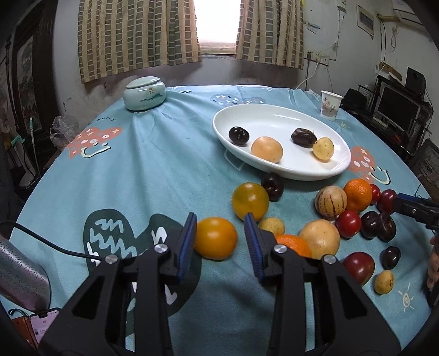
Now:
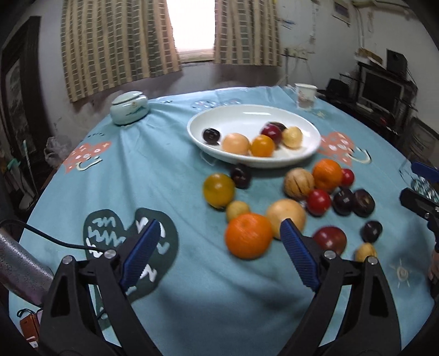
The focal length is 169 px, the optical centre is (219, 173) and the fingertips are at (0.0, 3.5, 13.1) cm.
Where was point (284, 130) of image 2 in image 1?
[314, 140]
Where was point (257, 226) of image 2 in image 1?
[298, 251]
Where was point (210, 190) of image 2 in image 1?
[242, 201]
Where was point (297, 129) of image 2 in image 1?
[329, 141]
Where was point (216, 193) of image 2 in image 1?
[249, 206]
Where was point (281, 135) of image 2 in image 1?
[312, 144]
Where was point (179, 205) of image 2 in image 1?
[200, 213]
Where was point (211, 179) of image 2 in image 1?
[244, 188]
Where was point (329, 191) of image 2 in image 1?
[358, 212]
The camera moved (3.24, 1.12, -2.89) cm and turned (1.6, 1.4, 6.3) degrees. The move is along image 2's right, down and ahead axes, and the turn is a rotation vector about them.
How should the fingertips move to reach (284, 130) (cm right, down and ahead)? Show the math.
Match in image 1: (314, 140)
Lens distortion: too large to triangulate
Depth ≈ 30.1 cm
Right of the camera ≈ 12.4 cm
Down from the camera ≈ -8.3 cm
From the fingertips = (right, down, depth) - fingertips = (12.4, -8.3, 30.1) - (0.0, 3.5, 13.1) = (12.4, -11.8, 17.0) cm
Would closing now pinch that exact spot? no
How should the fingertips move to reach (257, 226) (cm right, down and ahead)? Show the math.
Match in image 1: (298, 251)
Lens distortion: too large to triangulate
Depth ≈ 14.1 cm
Right of the camera ≈ 3.4 cm
Down from the camera ≈ 4.7 cm
From the fingertips = (right, down, depth) - fingertips = (3.4, 4.7, 14.1) - (0.0, 3.5, 13.1) = (3.4, 1.2, 1.0) cm
Would closing now pinch that exact spot? maybe
